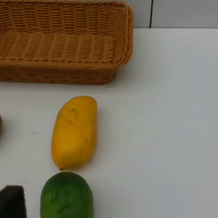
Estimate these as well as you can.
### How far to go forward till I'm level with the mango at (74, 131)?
approx. 27.2 centimetres

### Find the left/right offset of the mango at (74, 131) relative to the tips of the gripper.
6.1 centimetres left

